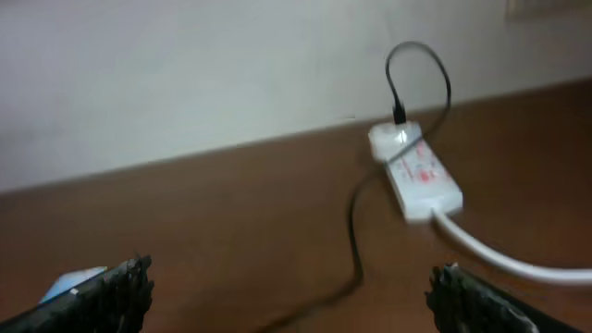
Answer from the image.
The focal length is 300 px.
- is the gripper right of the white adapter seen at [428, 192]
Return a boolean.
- False
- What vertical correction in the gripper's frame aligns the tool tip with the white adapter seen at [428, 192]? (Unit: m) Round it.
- 0.10 meters down
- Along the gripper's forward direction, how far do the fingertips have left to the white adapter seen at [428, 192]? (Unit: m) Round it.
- Around 0.22 meters
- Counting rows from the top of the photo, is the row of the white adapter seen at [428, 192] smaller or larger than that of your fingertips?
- Smaller
